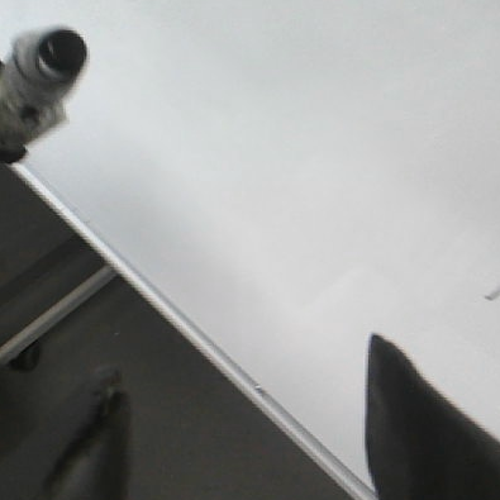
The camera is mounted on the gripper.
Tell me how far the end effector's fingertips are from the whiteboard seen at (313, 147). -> 326 mm
